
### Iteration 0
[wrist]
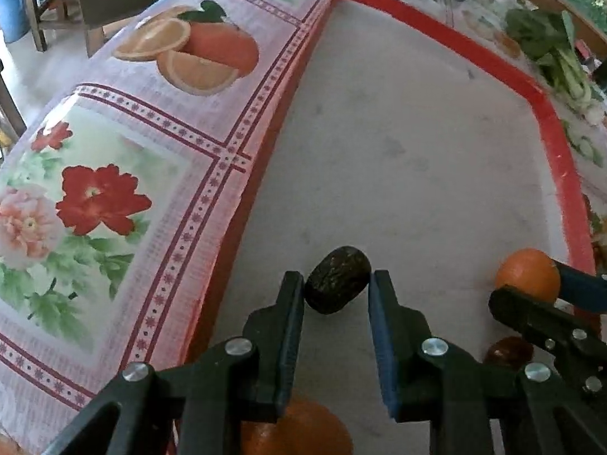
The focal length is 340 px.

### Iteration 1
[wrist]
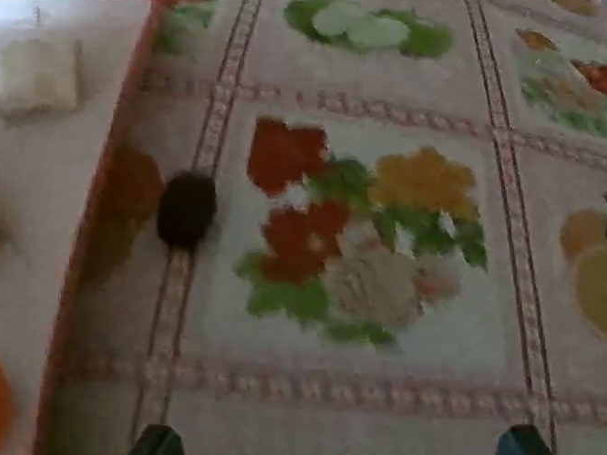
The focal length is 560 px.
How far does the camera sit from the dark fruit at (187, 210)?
173 mm

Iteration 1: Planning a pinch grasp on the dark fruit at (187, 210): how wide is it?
19 mm

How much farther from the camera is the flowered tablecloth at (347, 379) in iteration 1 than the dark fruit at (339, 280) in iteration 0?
50 mm

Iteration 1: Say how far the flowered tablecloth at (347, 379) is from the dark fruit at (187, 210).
73 mm

